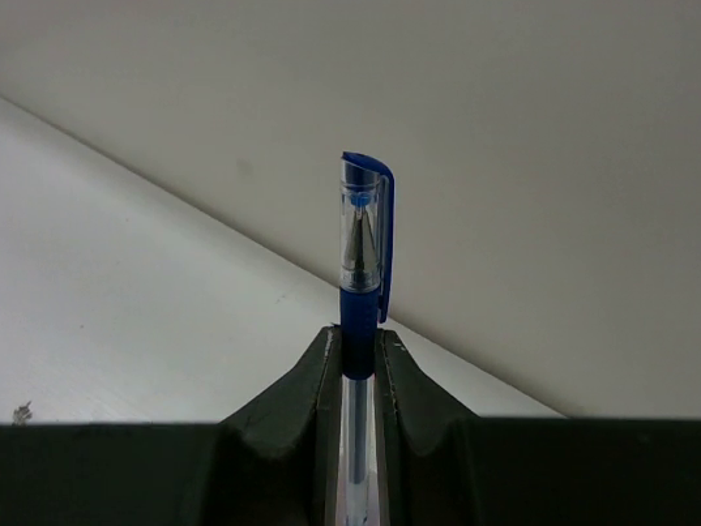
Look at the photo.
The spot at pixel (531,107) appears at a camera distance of 12.5 inches.
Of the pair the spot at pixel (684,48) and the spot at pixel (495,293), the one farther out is the spot at pixel (495,293).
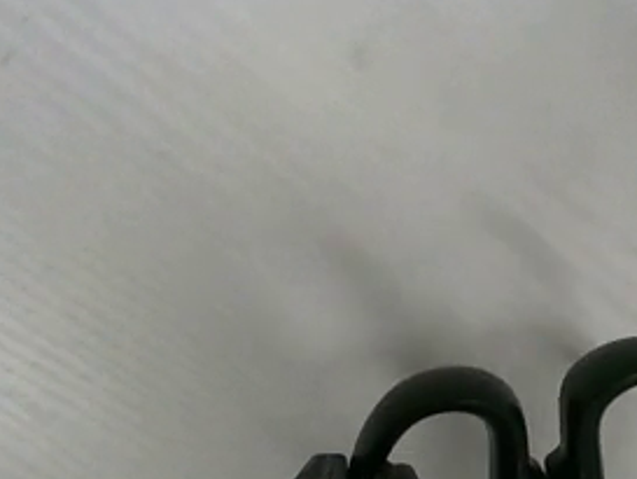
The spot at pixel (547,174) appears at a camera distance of 6.5 inches.
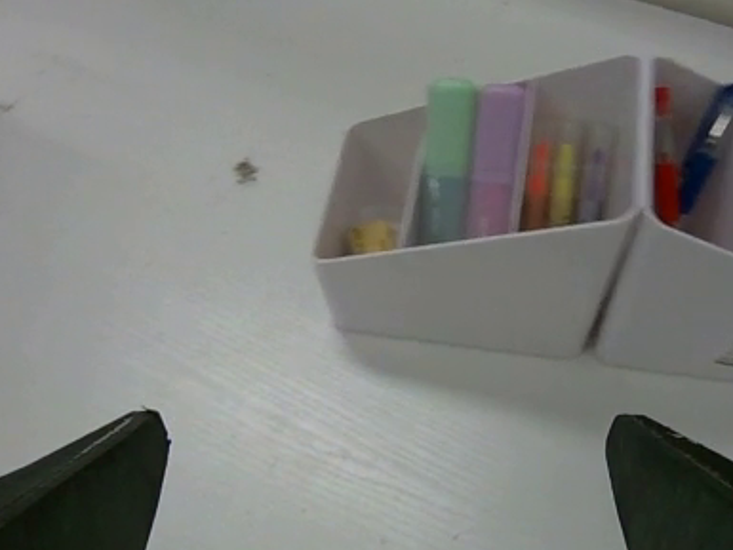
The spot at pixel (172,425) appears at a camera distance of 16.0 inches.
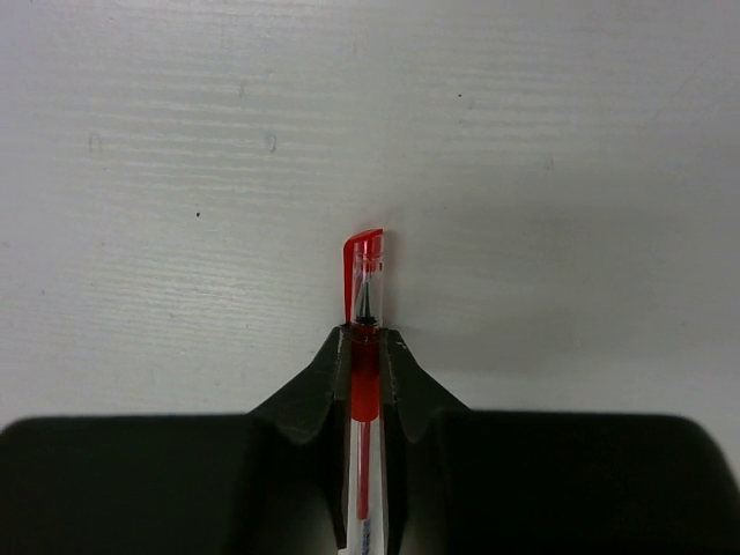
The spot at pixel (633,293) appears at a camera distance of 5.7 inches.
